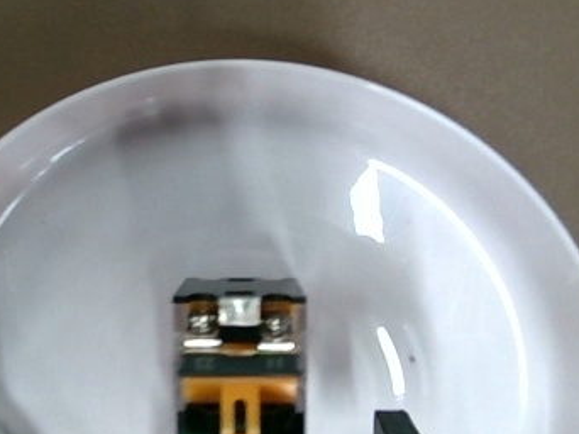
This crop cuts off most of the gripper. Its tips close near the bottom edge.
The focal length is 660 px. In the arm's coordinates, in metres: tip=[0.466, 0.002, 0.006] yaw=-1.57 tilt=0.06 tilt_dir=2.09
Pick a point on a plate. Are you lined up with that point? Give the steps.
Plate: at (454, 309)
Going straight down, the gripper lands at: (180, 424)
Offset right in the picture ≈ 0.069 m
Offset up in the picture ≈ 0.027 m
Picture right, in the arm's axes = (cos(yaw), sin(yaw)) = (cos(-1.57), sin(-1.57)) = (0.001, -1.000)
Picture up, in the arm's axes = (-sin(yaw), cos(yaw)) = (1.000, 0.001)
Move = offset right * picture right + offset up * picture up = 0.069 * (0.001, -1.000) + 0.027 * (1.000, 0.001) = (0.027, -0.069) m
Goal = tip + move = (0.466, 0.002) + (0.027, -0.069) = (0.493, -0.067) m
Distance to move = sqrt(0.027^2 + (-0.069)^2) = 0.074 m
Lined up (within 0.02 m)? 0.074 >= 0.02, so no
